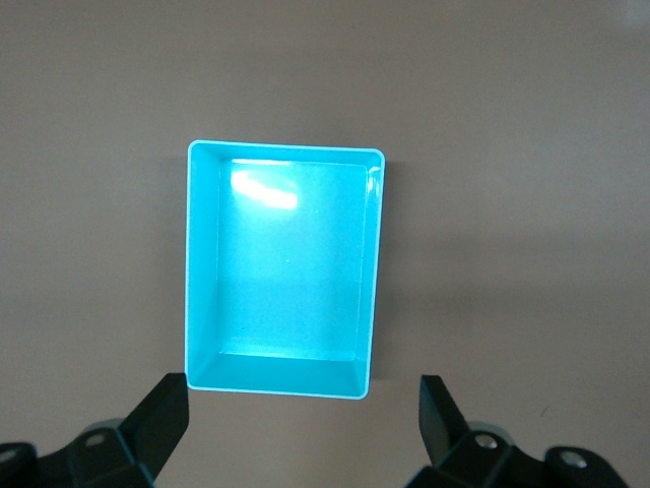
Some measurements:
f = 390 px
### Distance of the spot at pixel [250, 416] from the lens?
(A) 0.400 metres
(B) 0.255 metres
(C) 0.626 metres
C

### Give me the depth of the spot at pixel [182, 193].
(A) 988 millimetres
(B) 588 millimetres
B

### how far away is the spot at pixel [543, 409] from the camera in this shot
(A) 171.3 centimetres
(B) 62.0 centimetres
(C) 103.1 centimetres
B

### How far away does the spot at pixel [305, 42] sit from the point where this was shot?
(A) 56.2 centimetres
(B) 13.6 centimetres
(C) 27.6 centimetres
A

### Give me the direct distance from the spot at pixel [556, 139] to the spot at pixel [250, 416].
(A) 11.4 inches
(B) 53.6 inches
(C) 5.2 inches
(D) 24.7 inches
D

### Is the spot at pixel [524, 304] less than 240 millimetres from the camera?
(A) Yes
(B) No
B

